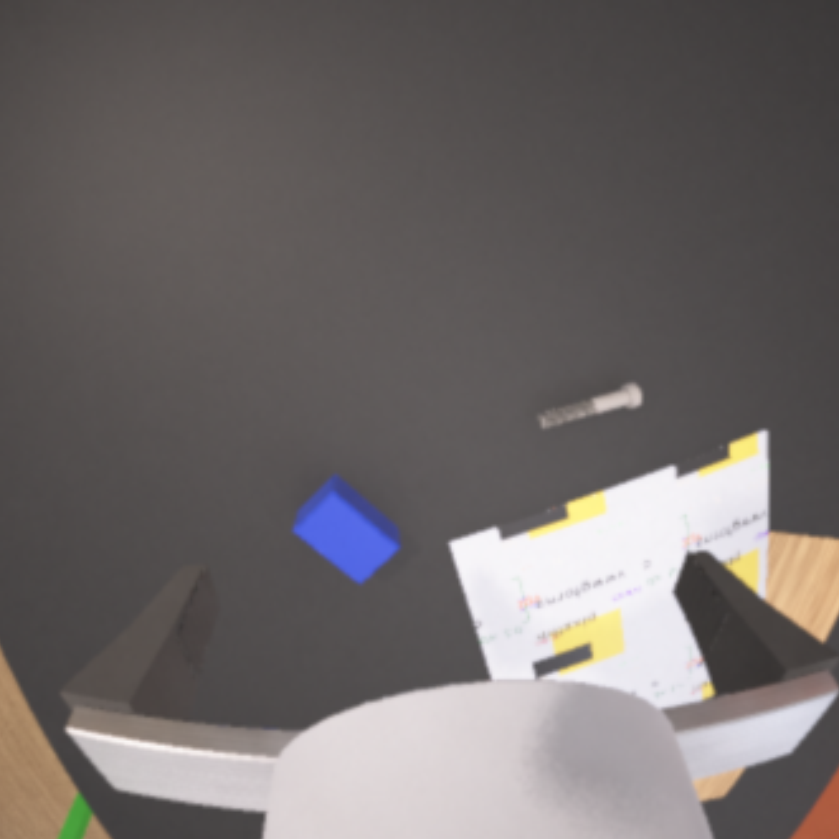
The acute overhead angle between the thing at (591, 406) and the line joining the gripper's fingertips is 14°.
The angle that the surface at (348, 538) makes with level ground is 0°.
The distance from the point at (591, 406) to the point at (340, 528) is 14.0cm.
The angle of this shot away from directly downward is 15°.
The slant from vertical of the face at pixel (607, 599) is 90°.
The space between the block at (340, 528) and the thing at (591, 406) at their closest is 9.2cm.
